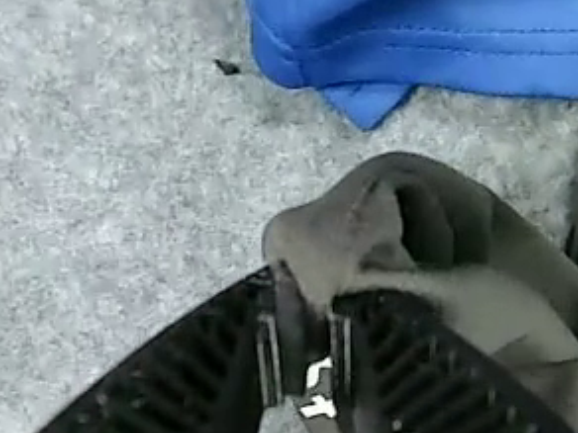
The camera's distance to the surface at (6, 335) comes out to 25.8 centimeters.
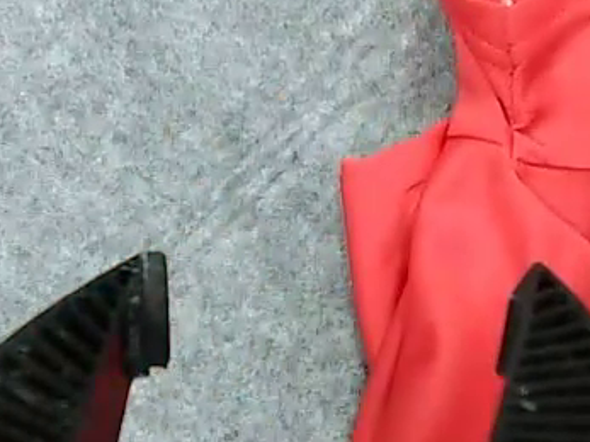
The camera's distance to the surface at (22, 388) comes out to 9.5 centimeters.
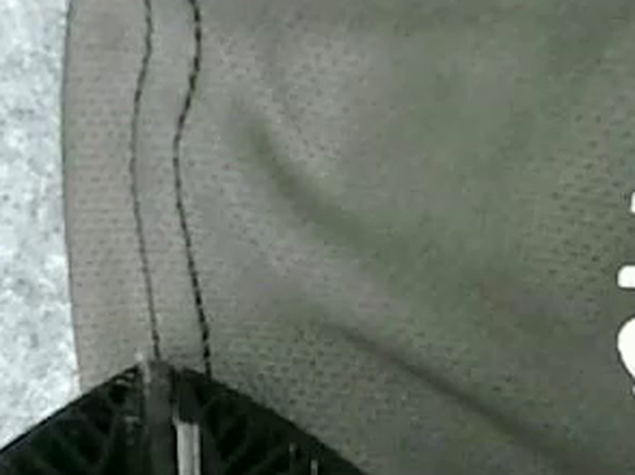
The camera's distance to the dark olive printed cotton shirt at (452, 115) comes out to 13.9 centimeters.
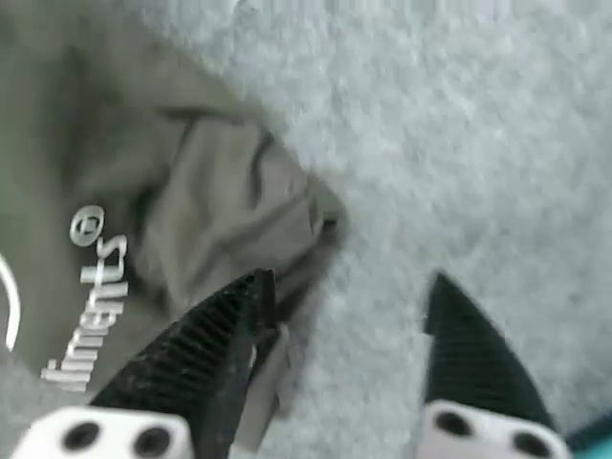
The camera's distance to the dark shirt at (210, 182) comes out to 15.9 centimeters.
